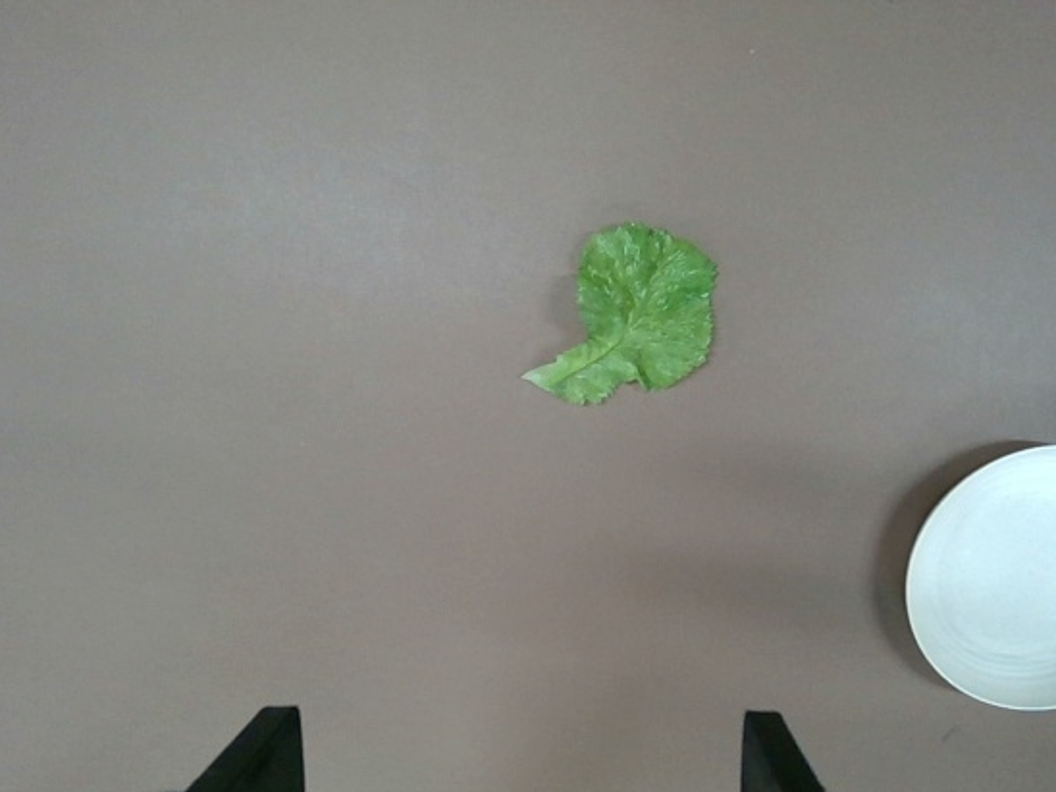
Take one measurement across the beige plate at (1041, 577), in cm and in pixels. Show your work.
True size: about 22.4 cm
Edges: (1041, 448), (1041, 710)
Size in pixels = 710 - 448 = 262 px
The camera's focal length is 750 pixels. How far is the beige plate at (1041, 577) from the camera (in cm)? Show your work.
Depth = focal length * true size / size in pixels = 750 * 22.4 / 262 = 64.1 cm
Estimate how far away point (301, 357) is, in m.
0.62
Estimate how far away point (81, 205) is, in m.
0.60
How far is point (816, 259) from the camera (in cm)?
59.0
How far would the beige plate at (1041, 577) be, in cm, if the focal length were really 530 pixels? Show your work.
Depth = focal length * true size / size in pixels = 530 * 22.4 / 262 = 45.3 cm
